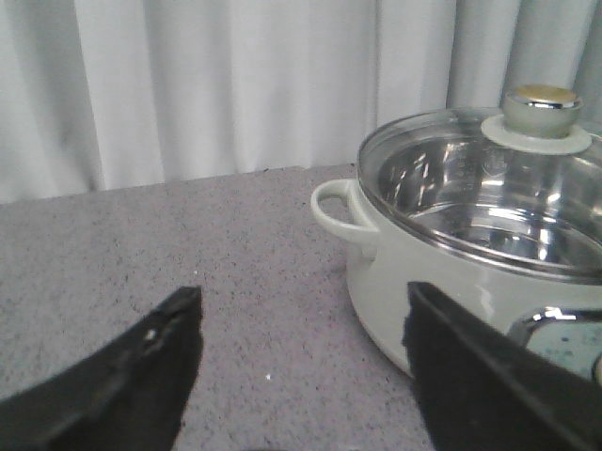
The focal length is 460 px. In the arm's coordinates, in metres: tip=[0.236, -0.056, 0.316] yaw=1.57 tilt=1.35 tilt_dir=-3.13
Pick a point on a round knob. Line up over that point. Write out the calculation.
Round knob: pixel (538, 110)
Going straight down, the gripper lands: below the picture
Error right in the picture ~ 0.152 m
Error up in the picture ~ 0.204 m
Picture right, in the arm's axes = (cos(yaw), sin(yaw)) = (cos(1.57), sin(1.57)) = (0.001, 1.000)
Picture up, in the arm's axes = (-sin(yaw), cos(yaw)) = (-1.000, 0.001)
Move = error right * picture right + error up * picture up = 0.152 * (0.001, 1.000) + 0.204 * (-1.000, 0.001) = (-0.204, 0.152) m
Target = tip + move = (0.236, -0.056) + (-0.204, 0.152) = (0.032, 0.096) m
Distance to move = sqrt((-0.204)**2 + 0.152**2) = 0.254 m
Lined up to begin with (within 0.02 m)? 0.254 >= 0.02, so no
